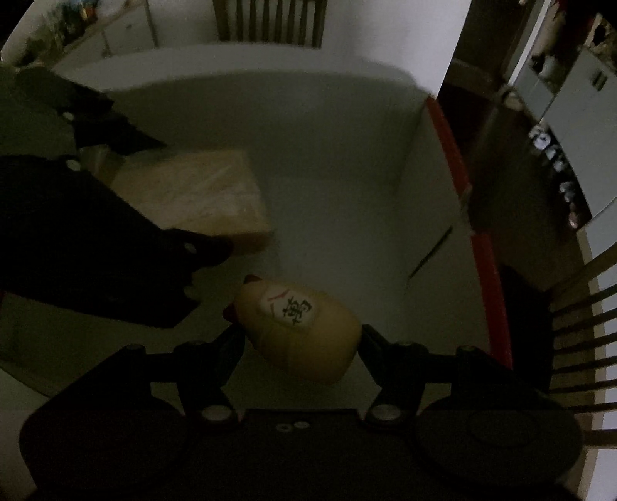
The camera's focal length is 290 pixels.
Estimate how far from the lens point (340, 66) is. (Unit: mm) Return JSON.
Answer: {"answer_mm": 357}
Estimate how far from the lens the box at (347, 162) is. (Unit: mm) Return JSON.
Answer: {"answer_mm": 230}
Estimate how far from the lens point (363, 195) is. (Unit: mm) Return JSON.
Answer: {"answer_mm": 247}
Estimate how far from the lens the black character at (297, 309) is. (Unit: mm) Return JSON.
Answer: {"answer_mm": 128}
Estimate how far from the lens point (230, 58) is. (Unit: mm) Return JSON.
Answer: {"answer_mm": 363}
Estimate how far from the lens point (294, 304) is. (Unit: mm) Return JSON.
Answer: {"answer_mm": 130}
